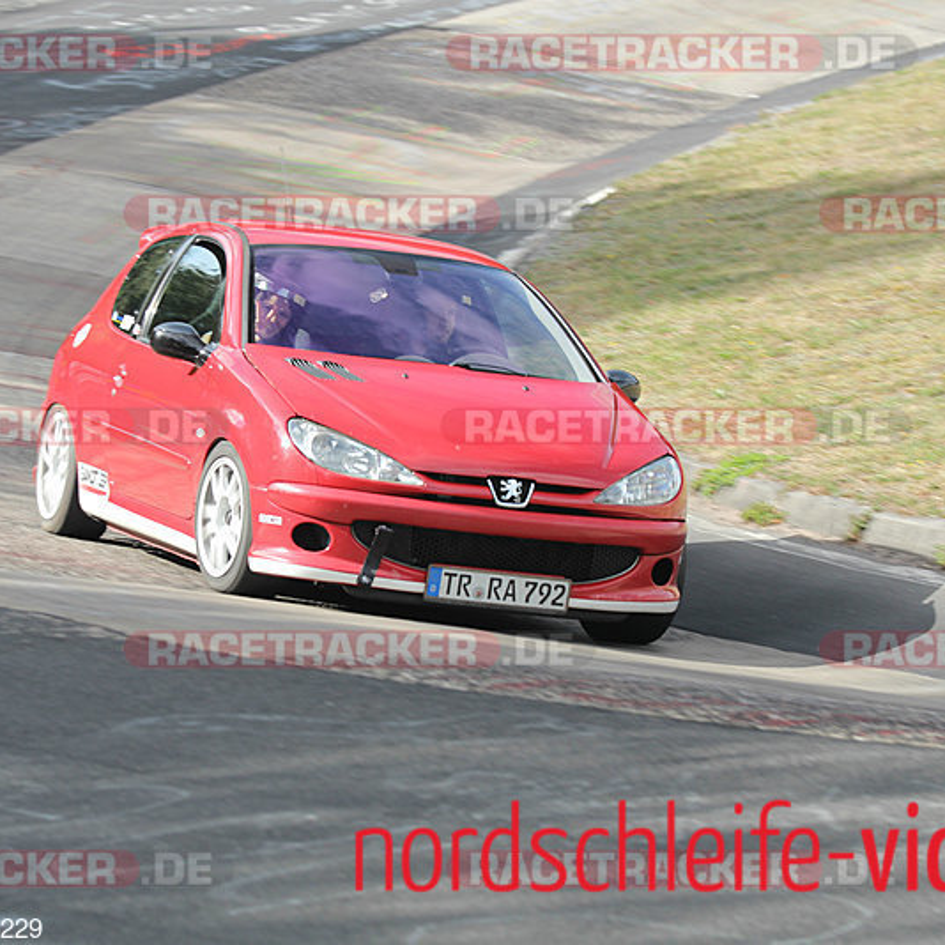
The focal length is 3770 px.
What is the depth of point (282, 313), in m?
17.203
